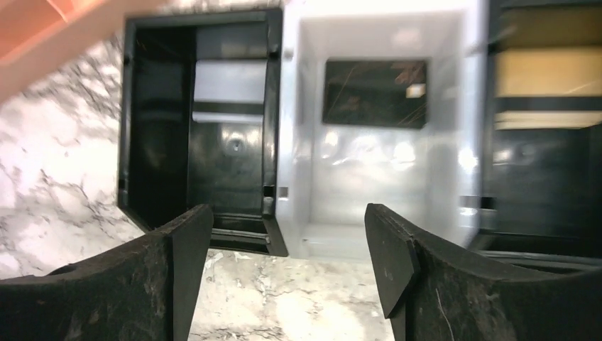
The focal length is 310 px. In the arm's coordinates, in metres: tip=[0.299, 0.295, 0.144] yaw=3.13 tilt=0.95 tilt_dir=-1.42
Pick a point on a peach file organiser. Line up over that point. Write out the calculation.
Peach file organiser: pixel (51, 28)
Spot straight below the gripper: (325, 200)
Gap right in the image ≈ -0.272 m
Gap up in the image ≈ 0.172 m
Image right, in the arm's axes = (cos(yaw), sin(yaw)) = (cos(3.13), sin(3.13)) = (-1.000, 0.012)
Image up, in the arm's axes = (-sin(yaw), cos(yaw)) = (-0.012, -1.000)
Move = gap right × image right + gap up × image up = -0.272 × (-1.000, 0.012) + 0.172 × (-0.012, -1.000) = (0.270, -0.175) m
Target = tip + move = (0.299, 0.295) + (0.270, -0.175) = (0.569, 0.120) m
Length of the move = √(0.270² + (-0.175)²) = 0.322 m
Lined up before the move (within 0.02 m)? 0.322 ≥ 0.02, so no
